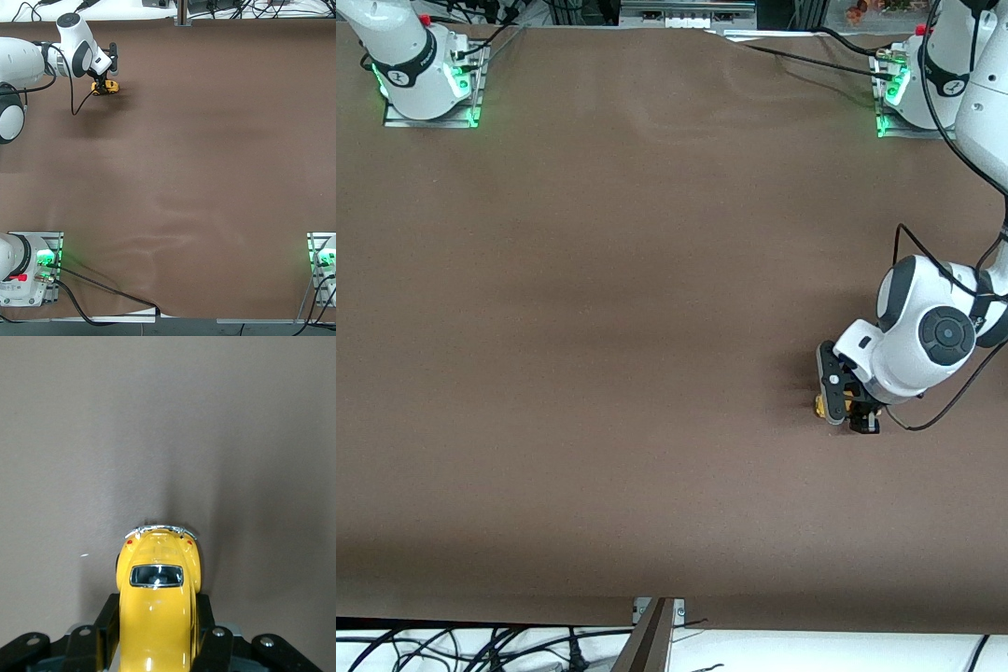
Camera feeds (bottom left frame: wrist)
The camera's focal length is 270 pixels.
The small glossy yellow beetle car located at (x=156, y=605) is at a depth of thirteen centimetres.
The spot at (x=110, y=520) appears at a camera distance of sixteen centimetres.
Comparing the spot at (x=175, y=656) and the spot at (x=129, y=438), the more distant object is the spot at (x=129, y=438).
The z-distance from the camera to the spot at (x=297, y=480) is sixteen centimetres.
